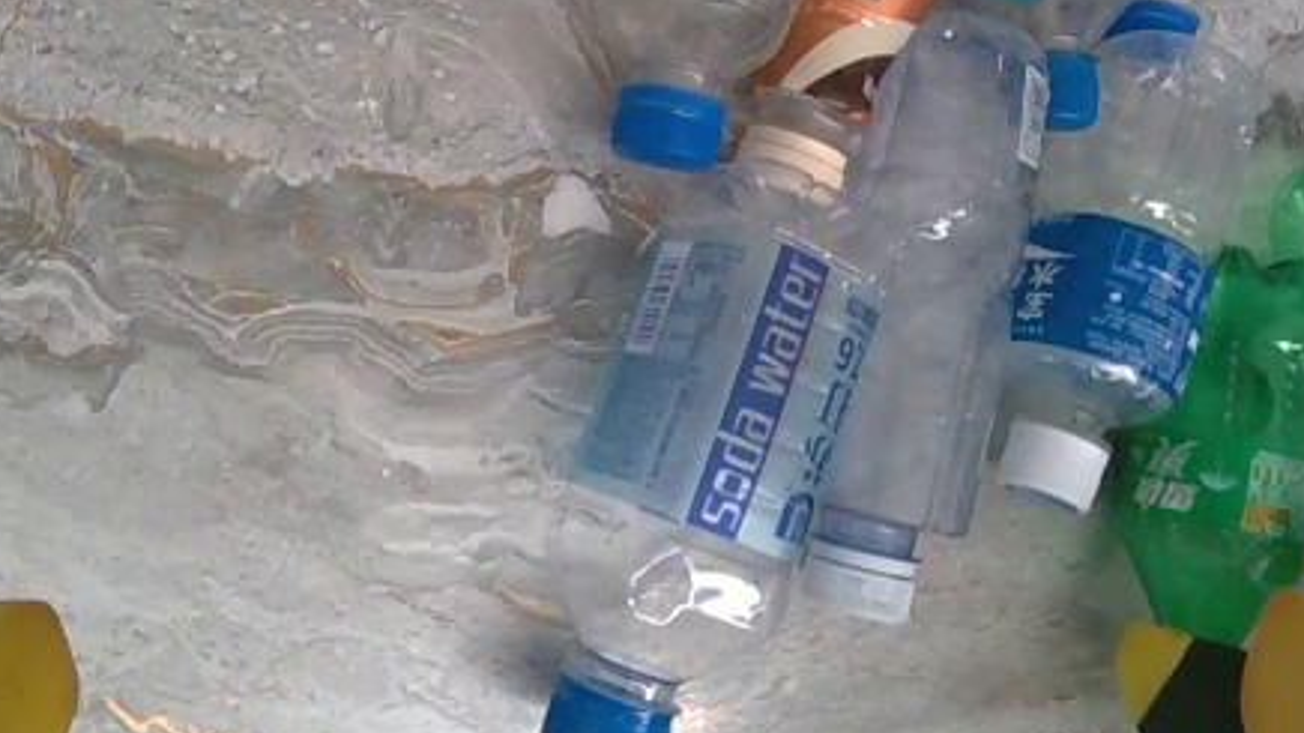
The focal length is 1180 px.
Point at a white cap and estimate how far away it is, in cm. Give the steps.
Position in the image: (1051, 462)
Edge pixels: (1006, 450), (1100, 481)
Size in pixels = √((1100 - 1006)² + (481 - 450)²) = 99 px
Actual size ≈ 3.0 cm
Depth = focal length × actual size / size in pixels = 1180 × 3.0 / 99 = 35.8 cm
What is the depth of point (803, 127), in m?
0.342
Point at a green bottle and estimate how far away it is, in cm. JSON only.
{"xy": [1215, 477], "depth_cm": 38.3}
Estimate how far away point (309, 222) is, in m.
0.303
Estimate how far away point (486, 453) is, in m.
0.323
